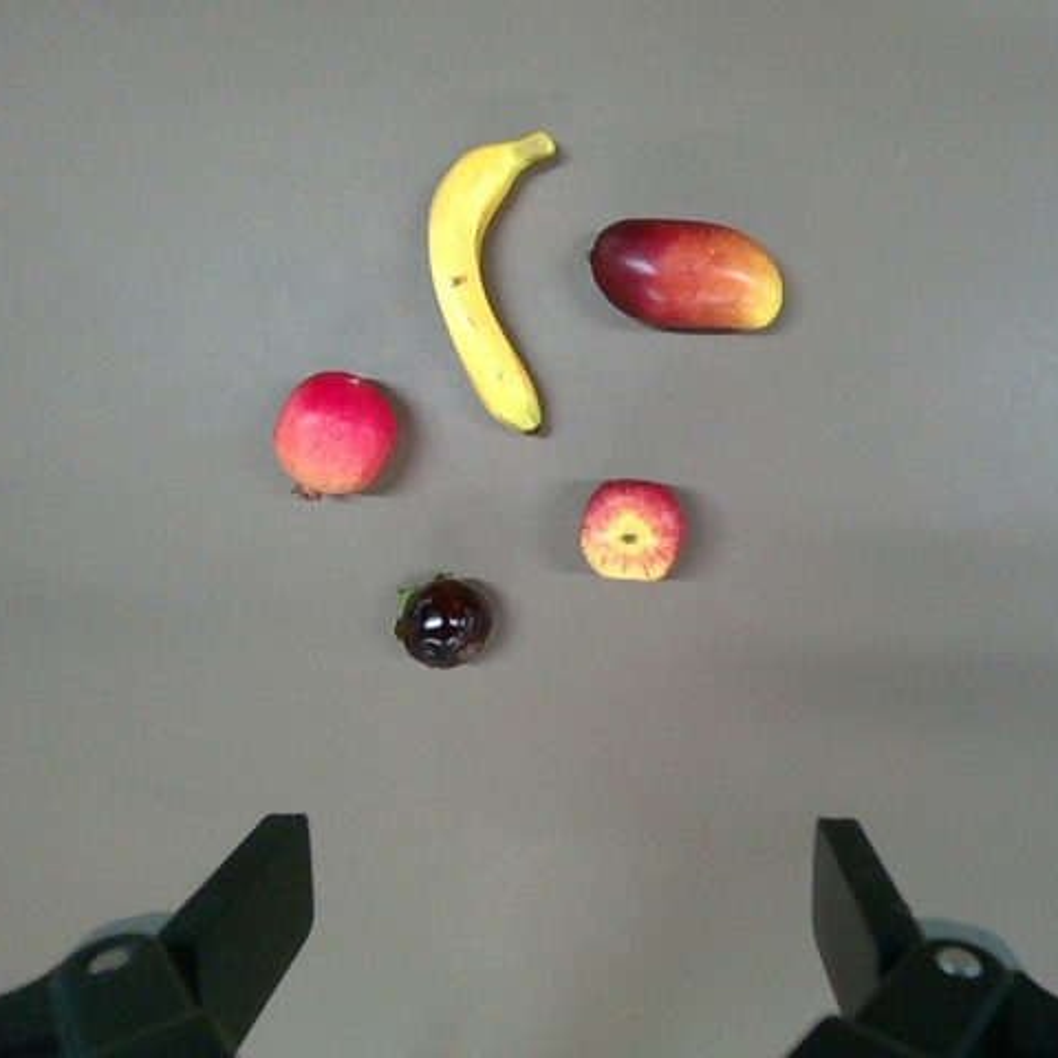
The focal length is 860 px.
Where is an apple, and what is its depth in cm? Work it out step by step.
Location: (631, 534)
Edges: (583, 529), (684, 529)
Apparent size = 684 - 583 = 101 px
Physical size ≈ 6.3 cm
Distance = focal length * physical size / apparent size = 860 * 6.3 / 101 = 53.6 cm
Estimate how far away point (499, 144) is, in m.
0.55
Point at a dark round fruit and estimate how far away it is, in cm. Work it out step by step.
Location: (444, 627)
Edges: (412, 656), (477, 591)
Apparent size = sqrt((477 - 412)^2 + (656 - 591)^2) = 92 px
Physical size ≈ 6.1 cm
Distance = focal length * physical size / apparent size = 860 * 6.1 / 92 = 57.0 cm
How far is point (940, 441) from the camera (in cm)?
57.2
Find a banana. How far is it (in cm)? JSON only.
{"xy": [472, 188], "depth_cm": 54.1}
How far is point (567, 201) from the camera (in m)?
0.57
